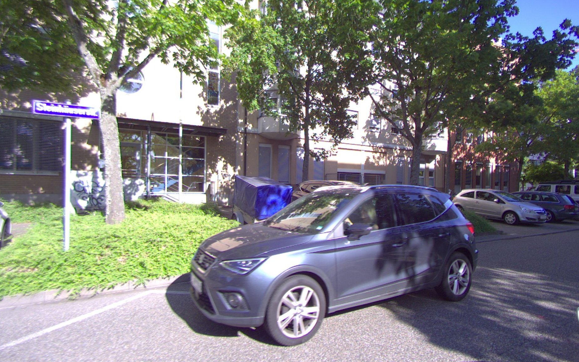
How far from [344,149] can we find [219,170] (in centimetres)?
960

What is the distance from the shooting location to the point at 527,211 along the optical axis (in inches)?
515

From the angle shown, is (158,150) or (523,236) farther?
(158,150)

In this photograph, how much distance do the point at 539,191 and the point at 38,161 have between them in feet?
77.2

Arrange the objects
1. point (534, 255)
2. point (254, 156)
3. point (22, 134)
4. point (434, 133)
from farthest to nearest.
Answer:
point (434, 133) > point (254, 156) > point (22, 134) > point (534, 255)

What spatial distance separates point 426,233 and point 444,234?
42cm

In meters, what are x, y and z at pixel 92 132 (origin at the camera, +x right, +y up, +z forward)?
(-9.47, 2.24, 15.03)

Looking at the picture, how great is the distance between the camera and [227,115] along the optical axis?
18306 millimetres

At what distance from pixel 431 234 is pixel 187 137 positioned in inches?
729

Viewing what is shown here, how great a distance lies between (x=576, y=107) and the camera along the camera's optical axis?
21.5 m

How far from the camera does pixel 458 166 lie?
2991 centimetres

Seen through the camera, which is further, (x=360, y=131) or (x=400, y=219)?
(x=360, y=131)

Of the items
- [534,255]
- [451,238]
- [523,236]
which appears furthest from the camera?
[523,236]

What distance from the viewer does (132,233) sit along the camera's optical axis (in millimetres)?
5445

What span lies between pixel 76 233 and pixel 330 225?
4.59 m

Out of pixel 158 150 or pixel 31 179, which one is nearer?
pixel 31 179

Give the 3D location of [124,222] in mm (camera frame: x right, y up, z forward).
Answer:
(-3233, -791, 6075)

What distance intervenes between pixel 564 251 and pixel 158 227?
9355mm

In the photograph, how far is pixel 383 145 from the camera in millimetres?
24629

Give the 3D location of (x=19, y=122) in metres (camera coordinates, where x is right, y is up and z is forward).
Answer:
(-11.71, 2.46, 13.60)

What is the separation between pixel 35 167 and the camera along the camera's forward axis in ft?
45.8

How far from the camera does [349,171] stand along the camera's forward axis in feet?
68.8

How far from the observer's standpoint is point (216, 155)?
1798cm
